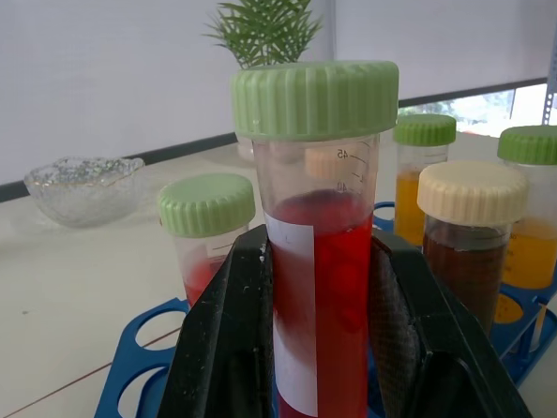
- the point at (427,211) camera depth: 12.3 centimeters.
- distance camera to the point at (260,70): 6.4 centimeters.
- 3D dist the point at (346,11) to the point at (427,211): 82.5 centimeters.
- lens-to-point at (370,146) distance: 7.1 centimeters.
